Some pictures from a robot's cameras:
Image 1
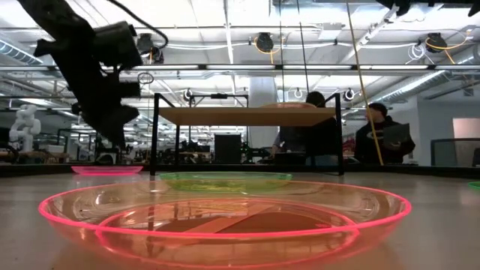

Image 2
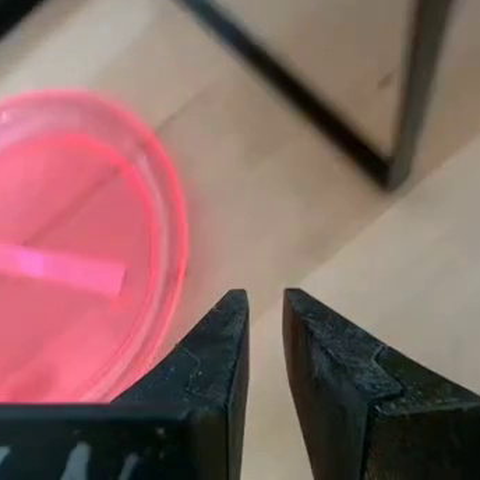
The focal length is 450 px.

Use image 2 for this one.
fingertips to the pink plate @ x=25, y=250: 15 centimetres.
